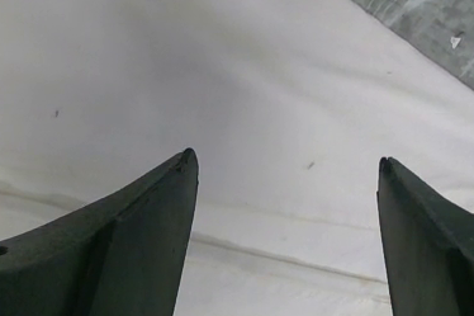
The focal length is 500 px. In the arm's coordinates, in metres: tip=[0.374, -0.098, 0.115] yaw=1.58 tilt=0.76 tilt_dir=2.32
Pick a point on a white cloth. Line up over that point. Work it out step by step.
White cloth: pixel (100, 24)
Spot straight below the gripper: (168, 74)
Offset right in the picture ≈ -0.026 m
Offset up in the picture ≈ 0.026 m
Picture right, in the arm's axes = (cos(yaw), sin(yaw)) = (cos(1.58), sin(1.58)) = (-0.009, 1.000)
Picture up, in the arm's axes = (-sin(yaw), cos(yaw)) = (-1.000, -0.009)
Move = offset right × picture right + offset up × picture up = -0.026 × (-0.009, 1.000) + 0.026 × (-1.000, -0.009) = (-0.026, -0.026) m
Goal = tip + move = (0.374, -0.098) + (-0.026, -0.026) = (0.348, -0.124) m
Distance to move = √((-0.026)² + (-0.026)²) = 0.037 m
Lined up already (within 0.02 m)? 0.037 ≥ 0.02, so no
